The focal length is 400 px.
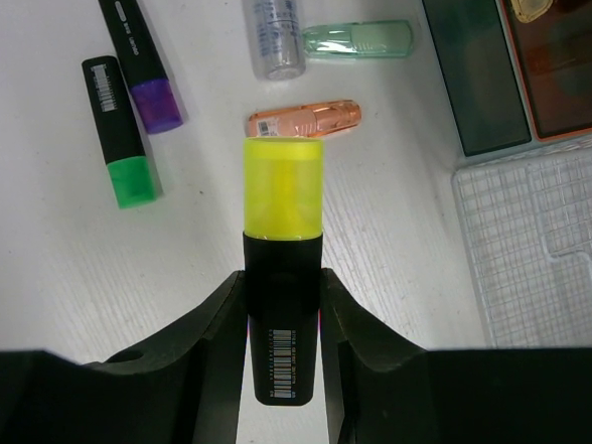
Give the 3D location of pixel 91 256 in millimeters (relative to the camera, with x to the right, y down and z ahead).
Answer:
(-147, 25, 284)

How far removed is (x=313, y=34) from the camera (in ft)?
0.96

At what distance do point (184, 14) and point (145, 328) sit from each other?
0.23m

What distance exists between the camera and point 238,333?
0.10 meters

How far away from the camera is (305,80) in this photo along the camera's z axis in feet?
0.99

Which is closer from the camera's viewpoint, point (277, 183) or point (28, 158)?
point (277, 183)

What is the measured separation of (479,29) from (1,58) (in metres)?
0.32

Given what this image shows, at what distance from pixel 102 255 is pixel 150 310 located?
0.05m

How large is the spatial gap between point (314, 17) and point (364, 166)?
119 millimetres

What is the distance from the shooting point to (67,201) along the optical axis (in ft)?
0.92

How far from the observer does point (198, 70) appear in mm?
291

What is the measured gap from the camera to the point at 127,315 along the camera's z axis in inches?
11.35

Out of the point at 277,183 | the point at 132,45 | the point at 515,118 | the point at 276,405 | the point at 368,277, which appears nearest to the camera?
the point at 277,183

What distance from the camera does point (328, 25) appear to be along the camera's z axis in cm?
29.9

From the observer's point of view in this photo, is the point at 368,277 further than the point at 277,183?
Yes

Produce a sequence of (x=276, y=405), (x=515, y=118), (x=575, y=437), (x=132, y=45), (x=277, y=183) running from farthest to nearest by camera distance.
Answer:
(x=132, y=45) → (x=515, y=118) → (x=276, y=405) → (x=277, y=183) → (x=575, y=437)

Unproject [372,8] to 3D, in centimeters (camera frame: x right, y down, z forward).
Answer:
(5.9, -16.4, 30.6)

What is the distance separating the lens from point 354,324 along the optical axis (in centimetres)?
9.1

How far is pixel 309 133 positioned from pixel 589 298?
0.28 m

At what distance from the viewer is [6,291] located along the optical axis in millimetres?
277

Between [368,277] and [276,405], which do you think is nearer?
[276,405]

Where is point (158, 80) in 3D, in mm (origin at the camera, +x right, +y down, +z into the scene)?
(-94, -97, 274)

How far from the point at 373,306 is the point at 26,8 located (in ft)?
1.08
